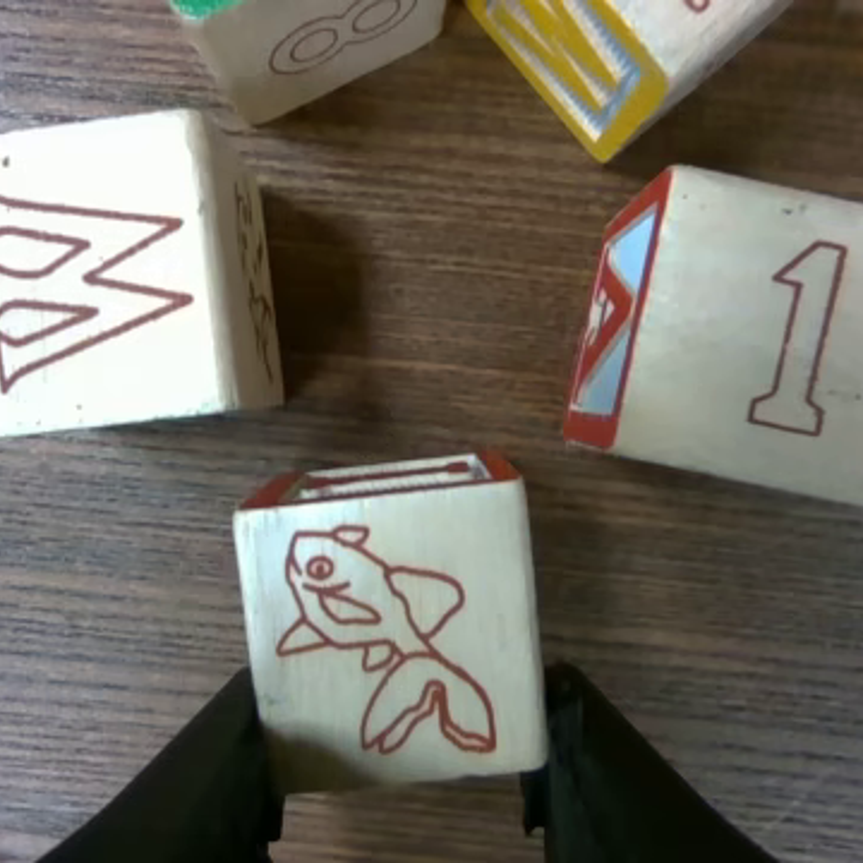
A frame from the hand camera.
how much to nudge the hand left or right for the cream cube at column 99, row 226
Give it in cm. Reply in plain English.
It's 3.0 centimeters left.

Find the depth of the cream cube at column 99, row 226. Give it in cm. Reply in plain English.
7.6 centimeters.

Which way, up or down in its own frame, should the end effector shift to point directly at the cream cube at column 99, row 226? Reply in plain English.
You'd move up.

